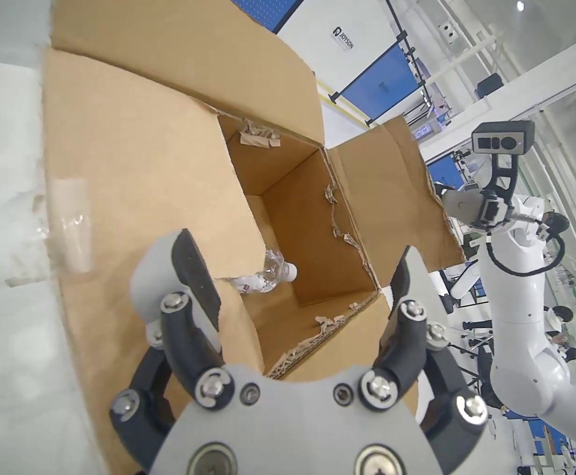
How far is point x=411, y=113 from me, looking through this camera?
Approx. 438.0 cm

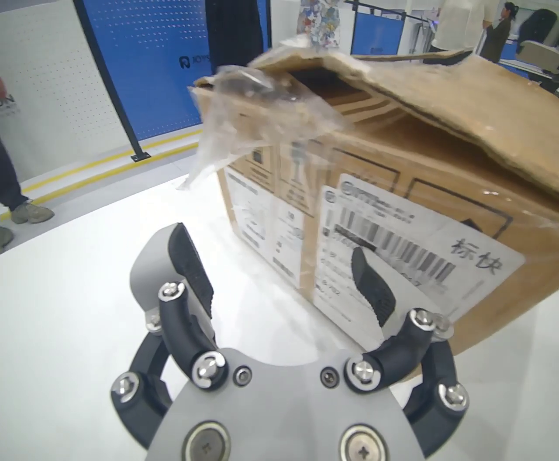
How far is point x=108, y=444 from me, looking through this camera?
Approx. 13.3 cm

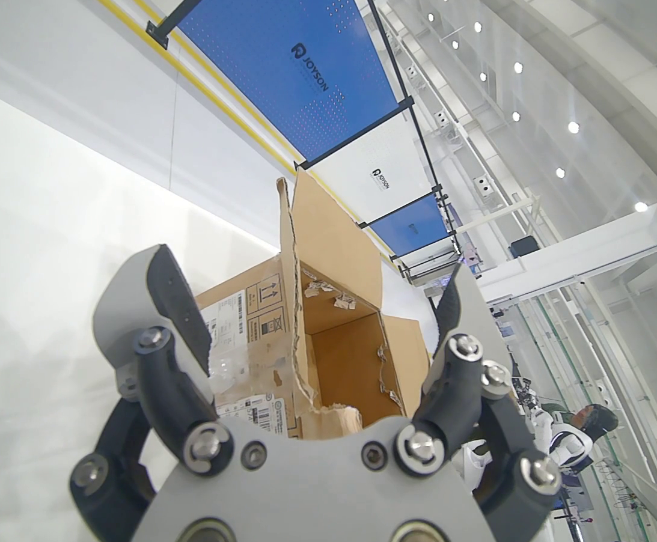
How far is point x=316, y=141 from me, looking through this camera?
Approx. 240.9 cm

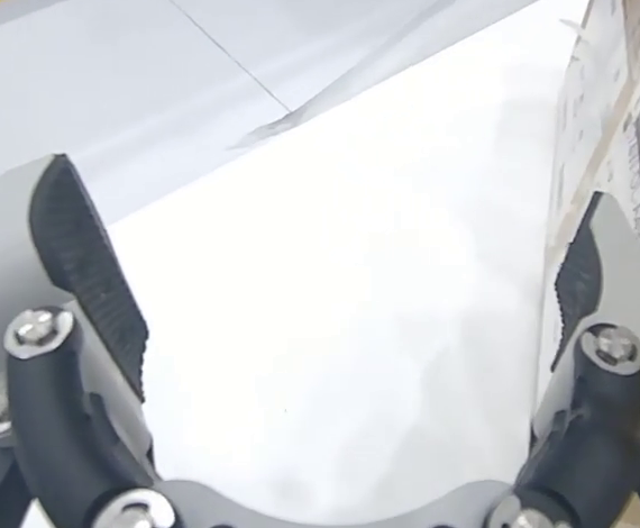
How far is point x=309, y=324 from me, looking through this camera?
Approx. 23.8 cm

